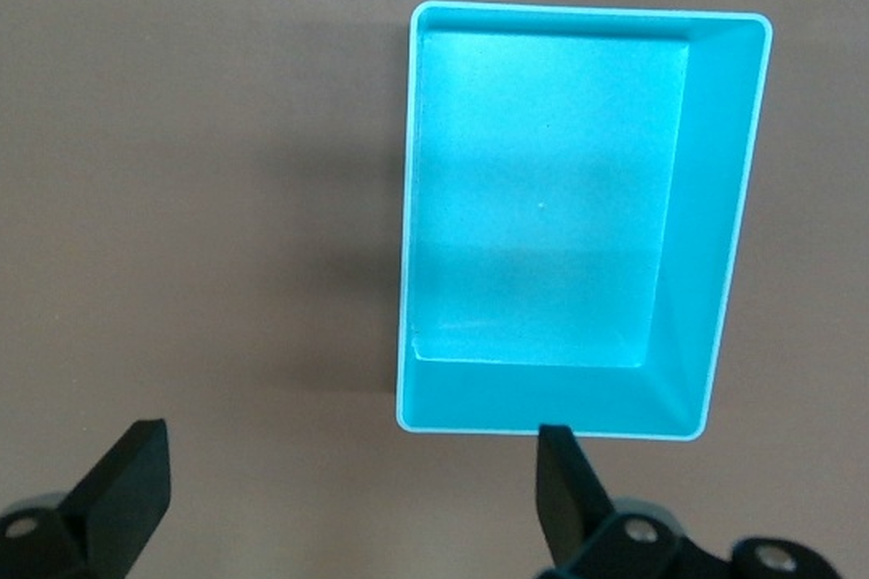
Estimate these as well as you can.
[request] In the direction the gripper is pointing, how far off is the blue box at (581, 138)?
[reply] Around 14.6 inches to go.
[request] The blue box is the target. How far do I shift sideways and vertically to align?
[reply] Just 6.5 inches right and 3.1 inches up.
